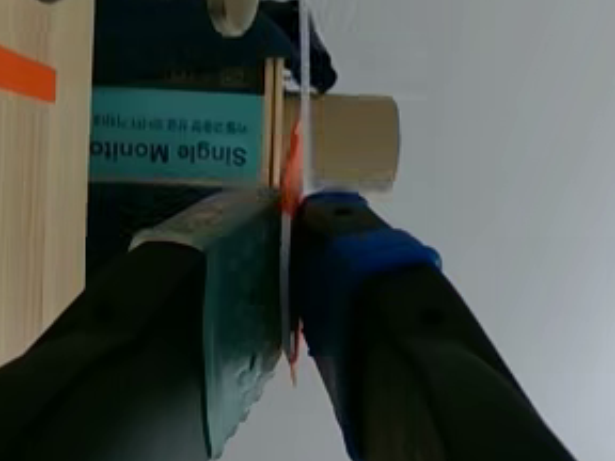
<question>Camera-to-surface at (545, 71) range?
a: 110.0 cm b: 69.4 cm</question>
<answer>a</answer>
<question>Please determine how far apart the surface at (545, 71) and the surface at (124, 312) are.
a: 197.3 cm b: 108.9 cm</question>
<answer>b</answer>
<question>What is the Euclidean distance between the surface at (276, 430) and the surface at (598, 430)?
a: 124.7 cm b: 69.8 cm</question>
<answer>b</answer>
